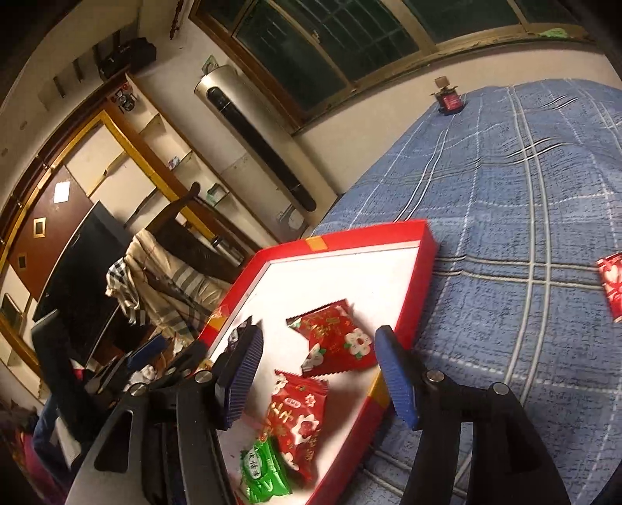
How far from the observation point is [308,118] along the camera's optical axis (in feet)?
5.602

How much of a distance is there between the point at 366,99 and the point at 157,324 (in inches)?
63.62

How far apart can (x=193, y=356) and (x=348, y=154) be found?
6.128ft

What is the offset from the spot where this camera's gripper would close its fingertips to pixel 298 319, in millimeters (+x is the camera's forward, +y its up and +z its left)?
(48, -3, 15)

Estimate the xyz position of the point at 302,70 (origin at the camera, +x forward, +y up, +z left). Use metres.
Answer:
(1.363, 1.507, 0.111)

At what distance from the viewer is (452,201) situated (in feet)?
0.723

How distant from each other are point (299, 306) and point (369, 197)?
0.194 meters

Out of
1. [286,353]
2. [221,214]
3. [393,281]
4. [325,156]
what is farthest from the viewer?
[325,156]

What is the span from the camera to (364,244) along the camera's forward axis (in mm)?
232

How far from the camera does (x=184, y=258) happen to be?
67.1cm

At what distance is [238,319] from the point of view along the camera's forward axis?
1.016ft

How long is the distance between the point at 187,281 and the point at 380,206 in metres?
0.607

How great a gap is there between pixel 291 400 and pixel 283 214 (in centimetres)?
211.3

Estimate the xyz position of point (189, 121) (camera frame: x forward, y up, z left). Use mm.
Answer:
(1488, 1201, 1048)

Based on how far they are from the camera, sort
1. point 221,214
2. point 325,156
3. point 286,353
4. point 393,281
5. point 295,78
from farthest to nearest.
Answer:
point 325,156, point 295,78, point 221,214, point 286,353, point 393,281

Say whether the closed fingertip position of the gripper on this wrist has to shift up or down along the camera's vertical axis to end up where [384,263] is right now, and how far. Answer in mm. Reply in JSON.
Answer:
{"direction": "up", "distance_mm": 40}

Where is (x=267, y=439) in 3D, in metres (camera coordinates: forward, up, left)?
(0.122, -0.110, 0.032)

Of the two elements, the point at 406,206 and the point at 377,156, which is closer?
the point at 406,206

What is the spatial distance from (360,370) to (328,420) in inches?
1.65

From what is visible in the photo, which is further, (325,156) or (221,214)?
(325,156)

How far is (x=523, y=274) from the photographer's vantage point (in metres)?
0.123

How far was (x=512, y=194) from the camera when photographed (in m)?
0.166

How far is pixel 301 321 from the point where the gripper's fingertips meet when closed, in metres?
0.046

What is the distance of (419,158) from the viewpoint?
328 mm

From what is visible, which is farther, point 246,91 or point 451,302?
point 246,91

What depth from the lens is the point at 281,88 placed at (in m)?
1.597

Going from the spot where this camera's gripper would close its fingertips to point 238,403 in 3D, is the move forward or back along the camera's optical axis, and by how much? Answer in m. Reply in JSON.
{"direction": "back", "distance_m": 0.052}
